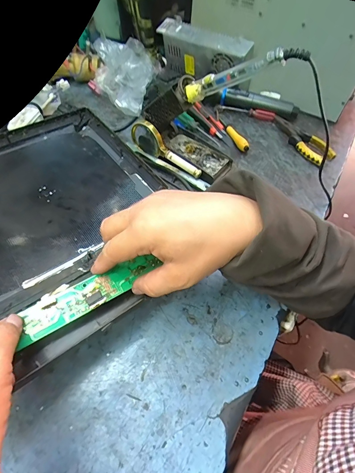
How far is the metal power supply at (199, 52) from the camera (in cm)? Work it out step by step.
Edge pixels: (156, 29), (252, 56)
Real size: about 22.3 cm
Apparent size = sqrt((252 - 156)^2 + (56 - 29)^2) = 100 px
Focal length: about 280 px
Depth = focal length * real size / apparent size = 280 * 22.3 / 100 = 62.4 cm
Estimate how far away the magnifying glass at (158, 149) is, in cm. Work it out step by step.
Edge pixels: (136, 121), (196, 178)
Real size: about 14.1 cm
Apparent size = sqrt((196 - 136)^2 + (178 - 121)^2) = 83 px
Depth = focal length * real size / apparent size = 280 * 14.1 / 83 = 47.6 cm
